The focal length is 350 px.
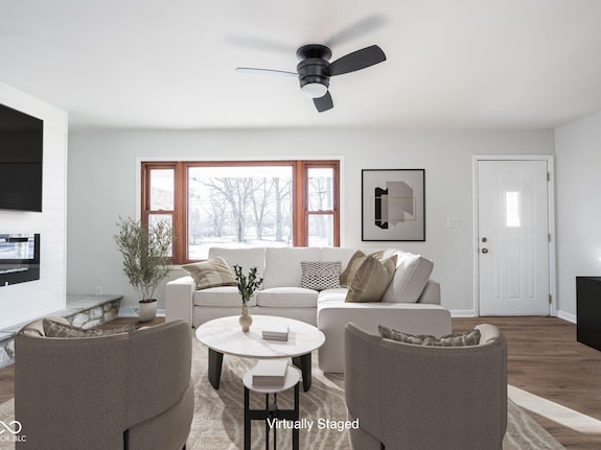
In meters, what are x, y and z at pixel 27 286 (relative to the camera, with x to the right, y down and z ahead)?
(-2.75, 0.62, 3.66)

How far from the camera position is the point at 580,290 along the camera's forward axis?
355 cm

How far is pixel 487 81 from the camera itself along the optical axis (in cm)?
315

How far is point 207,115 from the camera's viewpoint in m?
4.21

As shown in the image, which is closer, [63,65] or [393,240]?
[63,65]

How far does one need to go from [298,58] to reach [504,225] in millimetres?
3525

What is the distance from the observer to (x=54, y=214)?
13.3 feet

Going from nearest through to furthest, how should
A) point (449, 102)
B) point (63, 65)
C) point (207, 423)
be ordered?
point (207, 423) → point (63, 65) → point (449, 102)

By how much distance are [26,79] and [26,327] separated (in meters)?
2.96

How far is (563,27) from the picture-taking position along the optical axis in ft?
7.49

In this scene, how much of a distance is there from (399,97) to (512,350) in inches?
107

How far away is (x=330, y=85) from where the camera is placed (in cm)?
329

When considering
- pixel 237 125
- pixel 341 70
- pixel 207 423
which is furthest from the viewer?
pixel 237 125

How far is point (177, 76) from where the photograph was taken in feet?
10.3

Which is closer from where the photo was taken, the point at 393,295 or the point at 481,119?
the point at 393,295

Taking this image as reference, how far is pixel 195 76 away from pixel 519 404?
3.53 meters

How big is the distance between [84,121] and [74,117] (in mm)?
153

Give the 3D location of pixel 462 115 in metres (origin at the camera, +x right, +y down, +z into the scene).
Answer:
(1.91, -1.29, 4.08)

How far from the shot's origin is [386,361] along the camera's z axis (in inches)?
45.6

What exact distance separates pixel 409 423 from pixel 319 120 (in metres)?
3.80

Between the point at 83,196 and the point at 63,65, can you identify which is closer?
the point at 63,65

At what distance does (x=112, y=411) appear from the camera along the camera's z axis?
1.29 metres

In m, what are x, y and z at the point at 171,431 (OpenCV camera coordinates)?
(-0.52, 0.83, 1.44)
